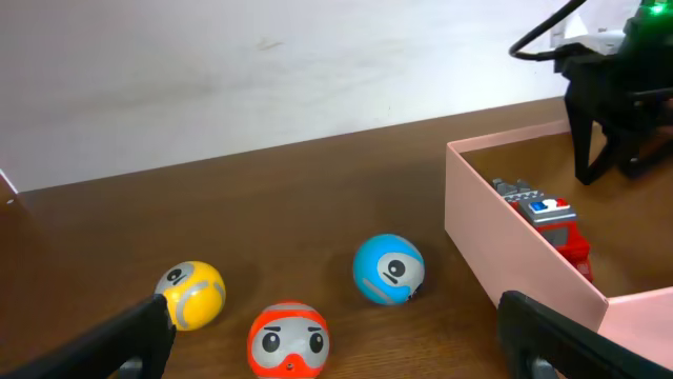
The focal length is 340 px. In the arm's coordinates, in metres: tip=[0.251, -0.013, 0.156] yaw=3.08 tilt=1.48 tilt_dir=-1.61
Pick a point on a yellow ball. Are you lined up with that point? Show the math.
Yellow ball: at (190, 284)
Spot straight below the gripper: below the image
Gap right in the image ≈ -0.138 m
Gap up in the image ≈ 0.132 m
Image right, in the arm's axes = (cos(yaw), sin(yaw)) = (cos(3.08), sin(3.08)) = (-0.998, 0.062)
Image up, in the arm's axes = (-sin(yaw), cos(yaw)) = (-0.062, -0.998)
Move = gap right × image right + gap up × image up = -0.138 × (-0.998, 0.062) + 0.132 × (-0.062, -0.998) = (0.130, -0.140) m
New position = tip + move = (0.251, -0.013) + (0.130, -0.140) = (0.381, -0.153) m
Distance to move = √(0.130² + (-0.140)²) = 0.191 m
Lined up (within 0.02 m)? 0.191 ≥ 0.02, so no
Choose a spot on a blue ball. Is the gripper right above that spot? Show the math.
Blue ball: at (389, 266)
Spot straight below the gripper: below the image
Gap right in the image ≈ 0.024 m
Gap up in the image ≈ 0.131 m
Image right, in the arm's axes = (cos(yaw), sin(yaw)) = (cos(3.08), sin(3.08)) = (-0.998, 0.062)
Image up, in the arm's axes = (-sin(yaw), cos(yaw)) = (-0.062, -0.998)
Move = gap right × image right + gap up × image up = 0.024 × (-0.998, 0.062) + 0.131 × (-0.062, -0.998) = (-0.032, -0.129) m
New position = tip + move = (0.251, -0.013) + (-0.032, -0.129) = (0.219, -0.142) m
Distance to move = √((-0.032)² + (-0.129)²) = 0.133 m
Lined up (within 0.02 m)? 0.133 ≥ 0.02, so no
